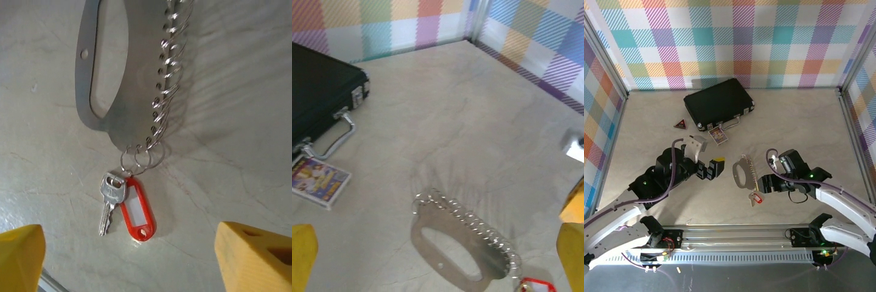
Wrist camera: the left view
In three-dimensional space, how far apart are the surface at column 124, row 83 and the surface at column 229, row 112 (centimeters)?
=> About 7.8 cm, straight-line.
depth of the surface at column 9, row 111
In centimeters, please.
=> The surface at column 9, row 111 sits about 23.4 cm away.
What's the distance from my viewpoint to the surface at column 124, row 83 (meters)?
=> Its depth is about 0.183 m.
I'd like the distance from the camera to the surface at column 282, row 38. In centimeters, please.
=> 14.5 cm, roughly.
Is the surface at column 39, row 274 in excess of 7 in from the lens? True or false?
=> false
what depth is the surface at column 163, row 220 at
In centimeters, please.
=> 17.4 cm.
